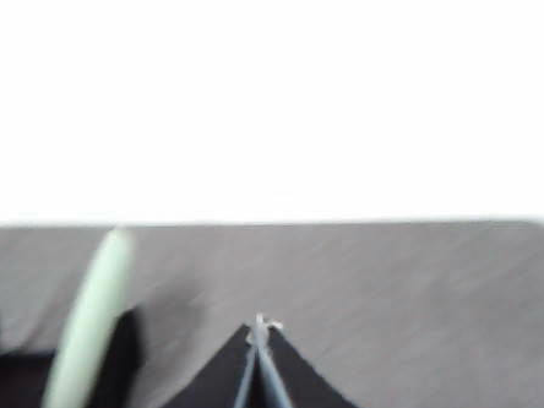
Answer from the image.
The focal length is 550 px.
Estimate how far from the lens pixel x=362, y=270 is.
75.7cm.

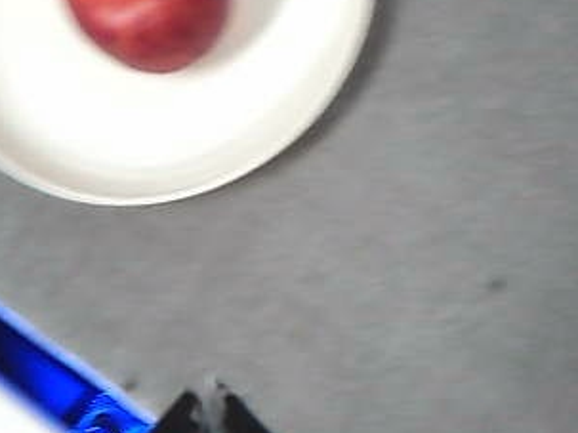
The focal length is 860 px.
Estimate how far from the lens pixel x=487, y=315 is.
37.0cm.

